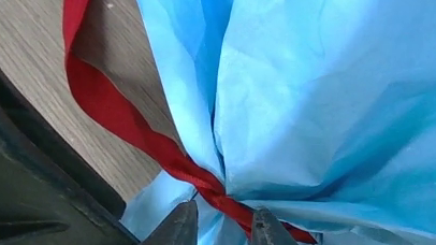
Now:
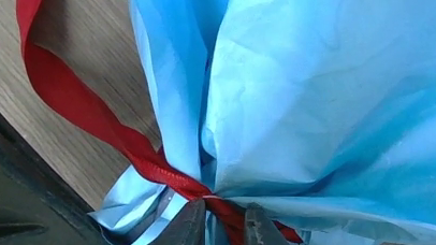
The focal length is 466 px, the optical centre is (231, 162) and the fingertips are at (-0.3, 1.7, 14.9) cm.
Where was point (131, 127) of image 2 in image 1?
[161, 132]
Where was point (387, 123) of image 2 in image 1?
[387, 128]
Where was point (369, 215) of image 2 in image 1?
[366, 221]
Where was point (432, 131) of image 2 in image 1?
out of view
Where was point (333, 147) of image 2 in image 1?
[331, 152]
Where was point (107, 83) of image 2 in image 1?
[143, 91]
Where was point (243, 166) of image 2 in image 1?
[250, 168]
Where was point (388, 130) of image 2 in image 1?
[391, 135]
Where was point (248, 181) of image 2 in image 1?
[256, 183]
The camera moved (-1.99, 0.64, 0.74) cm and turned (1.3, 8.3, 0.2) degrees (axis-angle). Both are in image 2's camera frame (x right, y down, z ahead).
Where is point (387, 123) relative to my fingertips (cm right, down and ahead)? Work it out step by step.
Match in image 1: (387, 128)
Lens distortion: small
With the camera's turn undone = (387, 128) rotated by (-1.3, -8.3, -0.2) degrees = (315, 139)
Parallax in x = 315 - 387 = -72 px
Pixels from centre = 315 - 231 = 84 px
Depth = (focal length · move right - pixels from centre · move ahead) / parallax = (466 · (-1.99) - 84 · 0.74) / (-72) = (-927.34 - 62.16) / (-72) = -989.5 / (-72) = 13.7 cm
Right of the camera = (x - centre x) · depth / focal length = (387 - 231) · 13.7 / 466 = 4.6 cm
Down from the camera = (y - centre y) · depth / focal length = (123 - 162) · 13.7 / 466 = -1.1 cm
From the fingertips = (right, down, depth) - fingertips = (4.6, -1.1, 13.7) - (-0.3, 1.7, 14.9) = (4.9, -2.8, -1.2) cm
If I closed now, would that point be between the fingertips? no
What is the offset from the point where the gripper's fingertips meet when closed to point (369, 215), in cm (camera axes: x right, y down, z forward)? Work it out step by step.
Match in image 1: (366, 221)
Lens distortion: small
With the camera's turn undone = (366, 221) rotated by (-1.3, -8.3, -0.2) degrees = (296, 229)
Parallax in x = 296 - 369 = -73 px
Pixels from centre = 296 - 231 = 65 px
Depth = (focal length · move right - pixels from centre · move ahead) / parallax = (466 · (-1.99) - 65 · 0.74) / (-73) = (-927.34 - 48.1) / (-73) = -975.44 / (-73) = 13.4 cm
Right of the camera = (x - centre x) · depth / focal length = (369 - 231) · 13.4 / 466 = 4.0 cm
Down from the camera = (y - centre y) · depth / focal length = (215 - 162) · 13.4 / 466 = 1.5 cm
From the fingertips = (right, down, depth) - fingertips = (4.0, 1.5, 13.4) - (-0.3, 1.7, 14.9) = (4.3, -0.2, -1.5) cm
If I closed now, would that point be between the fingertips? maybe
